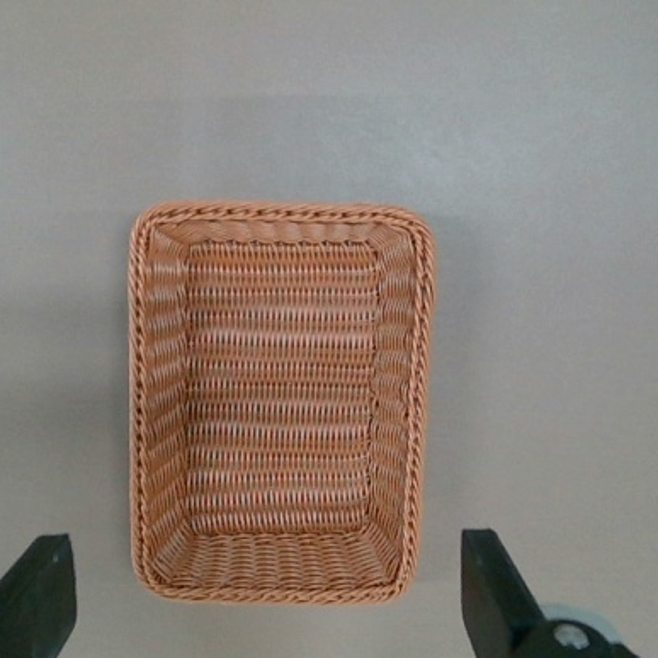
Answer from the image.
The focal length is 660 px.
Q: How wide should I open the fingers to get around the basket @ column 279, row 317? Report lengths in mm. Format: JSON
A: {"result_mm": 241}
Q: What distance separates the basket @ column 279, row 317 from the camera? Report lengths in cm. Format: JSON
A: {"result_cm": 58.5}
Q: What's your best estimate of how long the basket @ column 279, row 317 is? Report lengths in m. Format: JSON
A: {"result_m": 0.337}
